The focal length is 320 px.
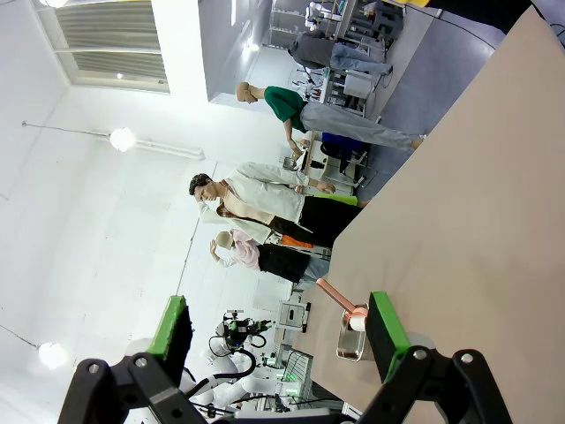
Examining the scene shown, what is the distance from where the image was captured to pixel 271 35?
4945 millimetres

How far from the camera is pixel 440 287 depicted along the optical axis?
1.528 feet

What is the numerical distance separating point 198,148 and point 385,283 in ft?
13.204

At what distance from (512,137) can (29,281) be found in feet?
15.021

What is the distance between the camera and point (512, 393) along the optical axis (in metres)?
0.241

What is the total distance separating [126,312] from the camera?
3.416 meters

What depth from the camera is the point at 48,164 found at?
3.167 m

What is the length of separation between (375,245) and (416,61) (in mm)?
2964

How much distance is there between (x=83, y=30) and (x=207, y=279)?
3557mm

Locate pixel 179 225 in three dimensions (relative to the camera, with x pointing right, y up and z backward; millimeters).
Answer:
(-1328, -97, -3948)

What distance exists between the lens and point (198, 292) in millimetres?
3765

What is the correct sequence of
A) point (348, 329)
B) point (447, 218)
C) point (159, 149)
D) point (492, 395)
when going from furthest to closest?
point (159, 149) > point (348, 329) > point (447, 218) > point (492, 395)

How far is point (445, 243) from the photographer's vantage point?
48.8 cm

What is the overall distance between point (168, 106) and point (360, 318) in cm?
387.8

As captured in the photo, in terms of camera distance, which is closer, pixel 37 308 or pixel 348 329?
pixel 348 329

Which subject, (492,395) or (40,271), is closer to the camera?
(492,395)

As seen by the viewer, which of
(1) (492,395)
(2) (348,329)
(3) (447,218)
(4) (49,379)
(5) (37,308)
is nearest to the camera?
(1) (492,395)

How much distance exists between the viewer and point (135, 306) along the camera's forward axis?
346.8cm

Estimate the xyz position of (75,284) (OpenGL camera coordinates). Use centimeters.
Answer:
(-259.4, -83.3, -334.3)

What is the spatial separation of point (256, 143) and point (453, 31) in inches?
110.95

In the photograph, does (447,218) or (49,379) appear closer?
(447,218)

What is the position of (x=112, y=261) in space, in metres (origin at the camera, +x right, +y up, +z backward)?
(-2.129, -0.535, -3.575)

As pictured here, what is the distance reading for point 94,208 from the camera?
372.5 centimetres
